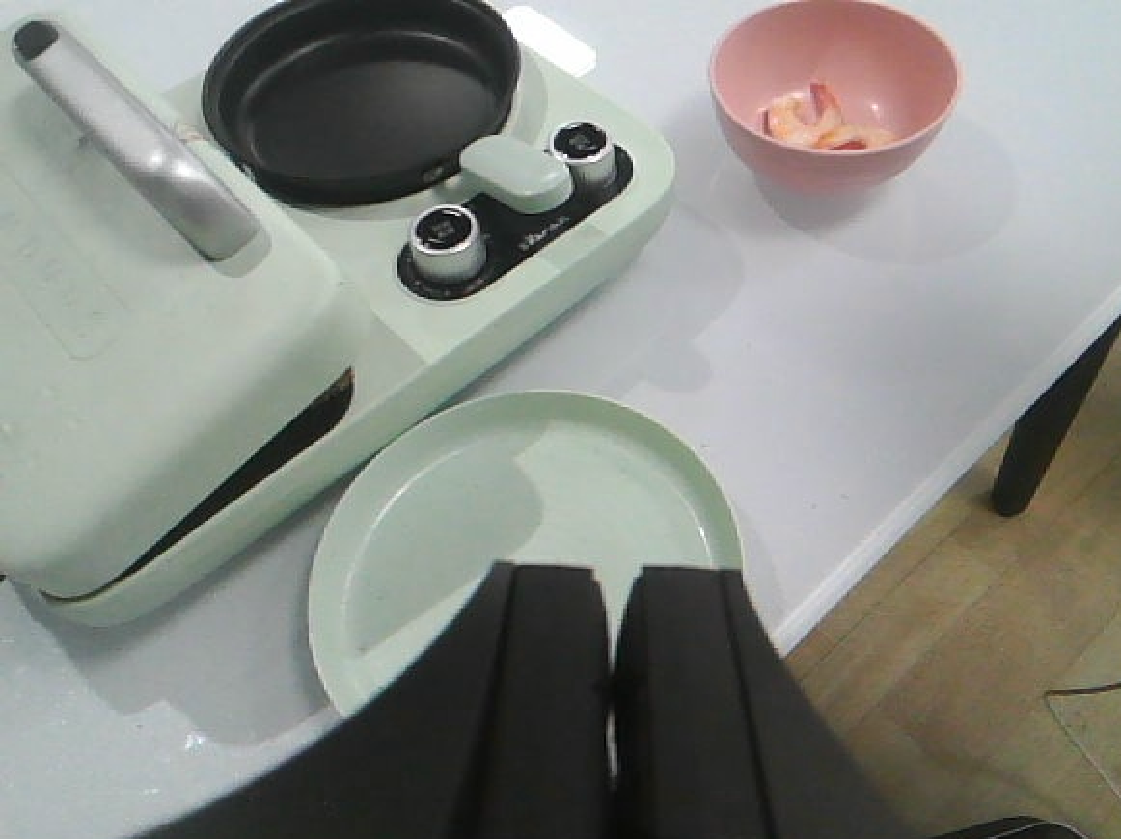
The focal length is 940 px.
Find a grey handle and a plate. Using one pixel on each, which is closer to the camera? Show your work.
Grey handle: pixel (164, 172), depth ≈ 34.2 cm
Plate: pixel (525, 477), depth ≈ 43.9 cm
Depths: 34.2 < 43.9
Closer to the camera: grey handle
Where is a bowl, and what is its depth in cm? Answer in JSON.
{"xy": [890, 68], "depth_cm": 54.8}
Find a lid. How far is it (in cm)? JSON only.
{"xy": [157, 361], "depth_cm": 35.1}
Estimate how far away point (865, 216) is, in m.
0.532
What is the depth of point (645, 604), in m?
0.103
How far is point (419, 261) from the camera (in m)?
0.425
